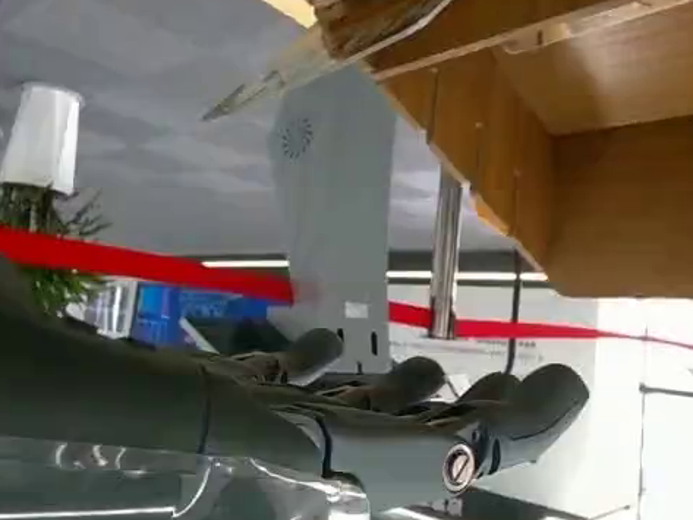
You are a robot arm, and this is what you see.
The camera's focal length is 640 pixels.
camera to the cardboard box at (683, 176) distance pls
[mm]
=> About 202 millimeters.
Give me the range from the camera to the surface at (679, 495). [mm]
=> Maybe 5324 millimeters.
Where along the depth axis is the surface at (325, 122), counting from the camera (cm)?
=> 128.5 centimeters or so.
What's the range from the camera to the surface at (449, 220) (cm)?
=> That's 158.5 centimeters.
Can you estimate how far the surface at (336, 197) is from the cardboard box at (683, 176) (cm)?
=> The distance is about 109.1 centimeters.
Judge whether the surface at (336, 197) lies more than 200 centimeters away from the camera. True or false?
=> False.
